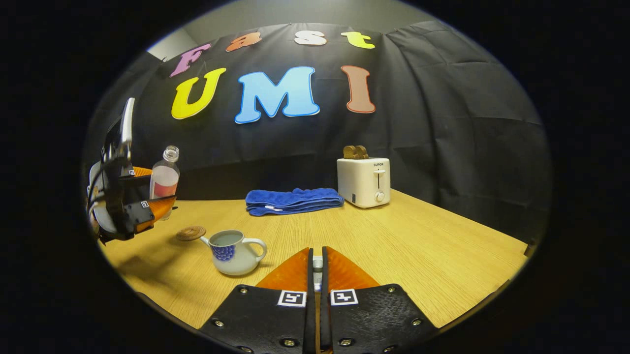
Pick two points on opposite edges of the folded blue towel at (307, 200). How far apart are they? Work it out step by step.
Physical size ≈ 33.8 cm
Endpoints: (245, 203), (344, 199)
Size in pixels = √((344 - 245)² + (203 - 199)²) = 99 px
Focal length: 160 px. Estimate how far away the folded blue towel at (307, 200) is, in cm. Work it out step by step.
Depth = focal length · physical size / size in pixels = 160 · 33.8 / 99 = 54.6 cm
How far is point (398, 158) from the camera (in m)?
0.70
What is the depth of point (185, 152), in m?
0.57
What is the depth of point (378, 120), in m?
0.68
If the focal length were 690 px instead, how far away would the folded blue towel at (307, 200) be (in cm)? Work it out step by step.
Depth = focal length · physical size / size in pixels = 690 · 33.8 / 99 = 235.6 cm
